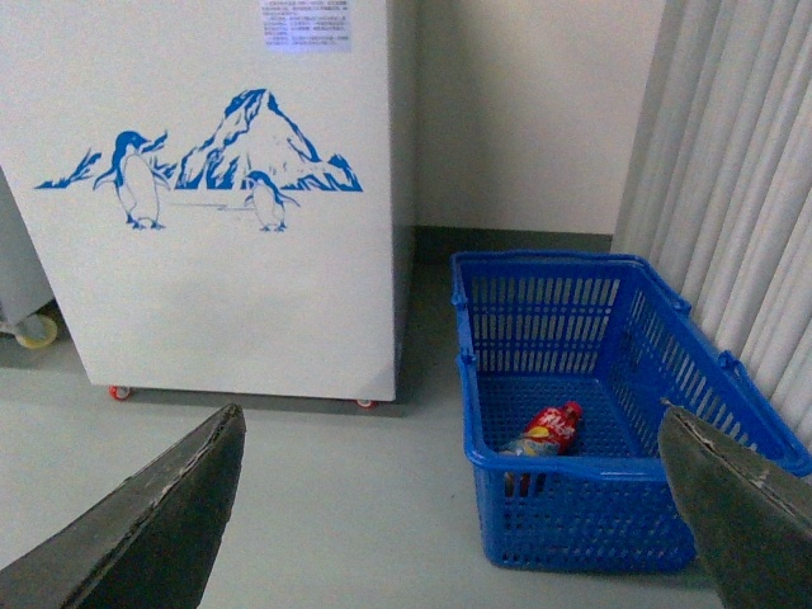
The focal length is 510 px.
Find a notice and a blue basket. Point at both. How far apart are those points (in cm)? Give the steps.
Notice: at (307, 22), depth ≈ 54.3 cm
Blue basket: at (582, 520), depth ≈ 57.5 cm
Difference in the image plane ≈ 63.4 cm
Depth difference = 57.5 − 54.3 = 3.2 cm
Straight-line distance = √(difference in the image plane² + depth difference²) = √(63.4² + 3.2²) = 63.5 cm
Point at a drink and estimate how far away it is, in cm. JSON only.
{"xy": [548, 429], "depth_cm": 76.1}
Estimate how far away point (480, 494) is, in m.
0.60
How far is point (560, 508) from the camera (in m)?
0.57
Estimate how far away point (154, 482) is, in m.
0.07
